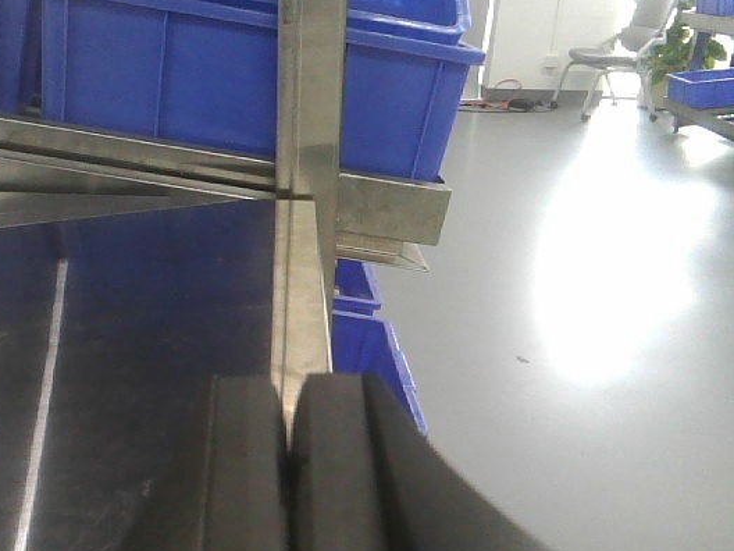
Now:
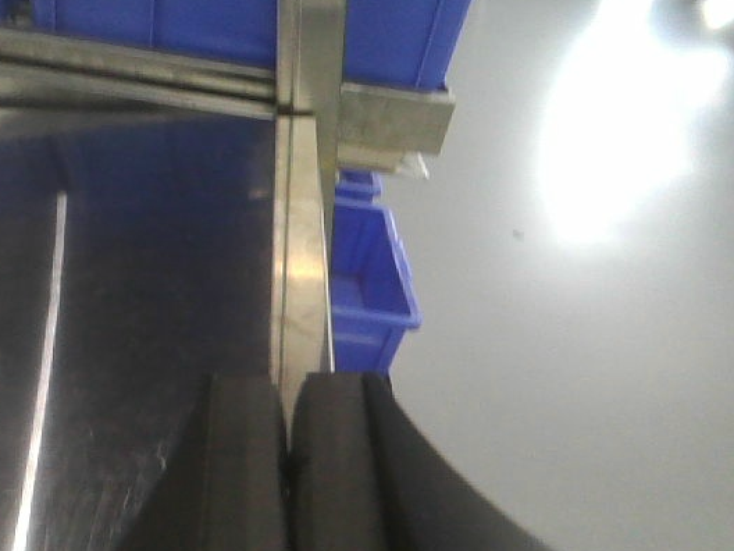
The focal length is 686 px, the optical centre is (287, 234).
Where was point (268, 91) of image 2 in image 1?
[269, 180]
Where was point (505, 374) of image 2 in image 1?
[519, 503]
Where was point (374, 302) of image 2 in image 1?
hidden
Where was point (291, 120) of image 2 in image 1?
[290, 202]
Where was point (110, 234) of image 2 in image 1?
[106, 294]
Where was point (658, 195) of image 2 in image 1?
[660, 319]
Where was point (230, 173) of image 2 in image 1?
[229, 244]
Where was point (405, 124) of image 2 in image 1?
[403, 212]
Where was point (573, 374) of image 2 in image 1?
[592, 503]
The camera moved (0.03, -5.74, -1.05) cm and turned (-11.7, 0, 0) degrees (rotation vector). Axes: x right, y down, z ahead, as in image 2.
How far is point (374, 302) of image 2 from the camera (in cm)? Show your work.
In image 1: hidden, so can't triangulate
Estimated depth ≈ 130.4 cm
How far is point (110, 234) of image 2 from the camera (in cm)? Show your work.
In image 1: (106, 294)
Lens distortion: small
With the camera's turn undone = (106, 294) rotated by (11.7, 0, 0) degrees = (105, 153)
Parallax in y = 153 - 234 = -81 px
Pixels from centre = 153 - 234 = -81 px
Depth = (focal length * move down - pixels from centre * move ahead) / parallax = (686 * (-5.74) - (-81) * (-1.05)) / (-81) = (-3937.64 - 85.05) / (-81) = -4022.69 / (-81) = 49.7 cm
